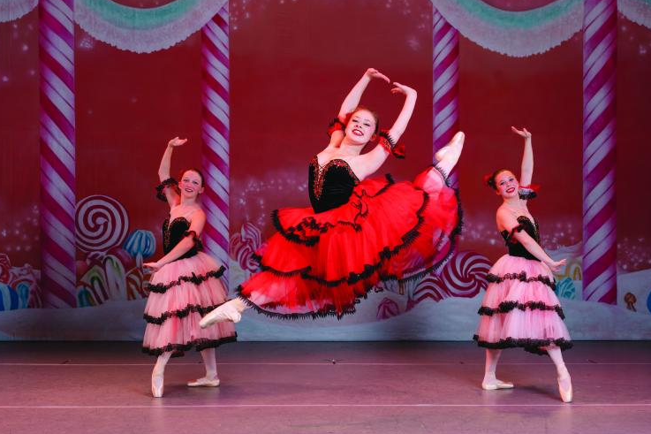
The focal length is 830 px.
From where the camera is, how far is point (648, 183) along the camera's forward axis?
696cm

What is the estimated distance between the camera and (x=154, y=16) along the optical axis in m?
7.02

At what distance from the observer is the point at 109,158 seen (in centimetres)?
705

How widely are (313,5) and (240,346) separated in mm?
2921

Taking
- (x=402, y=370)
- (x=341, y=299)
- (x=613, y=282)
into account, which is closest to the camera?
(x=341, y=299)

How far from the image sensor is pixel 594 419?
14.2 feet

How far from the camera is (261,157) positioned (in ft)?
23.1

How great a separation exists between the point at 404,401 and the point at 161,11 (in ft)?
13.1

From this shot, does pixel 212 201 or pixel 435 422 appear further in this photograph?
pixel 212 201

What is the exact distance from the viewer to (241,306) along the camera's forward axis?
4049 millimetres

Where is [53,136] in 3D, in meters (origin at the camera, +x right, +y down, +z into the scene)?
(-2.27, -0.67, 7.03)

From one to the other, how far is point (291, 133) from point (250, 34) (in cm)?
90

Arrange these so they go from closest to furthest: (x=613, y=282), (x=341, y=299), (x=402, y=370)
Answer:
(x=341, y=299) < (x=402, y=370) < (x=613, y=282)

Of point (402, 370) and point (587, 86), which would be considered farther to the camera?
point (587, 86)

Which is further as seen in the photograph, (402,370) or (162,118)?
(162,118)

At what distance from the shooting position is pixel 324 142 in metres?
7.03

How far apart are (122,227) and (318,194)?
3287mm

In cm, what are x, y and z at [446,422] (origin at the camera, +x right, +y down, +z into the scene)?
(63, 106, 428)

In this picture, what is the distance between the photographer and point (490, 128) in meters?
6.98

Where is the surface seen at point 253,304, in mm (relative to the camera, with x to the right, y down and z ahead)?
(-347, 425, 4055)

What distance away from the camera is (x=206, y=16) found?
6993mm

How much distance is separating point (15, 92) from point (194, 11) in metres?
1.65

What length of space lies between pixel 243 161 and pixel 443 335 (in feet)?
7.38
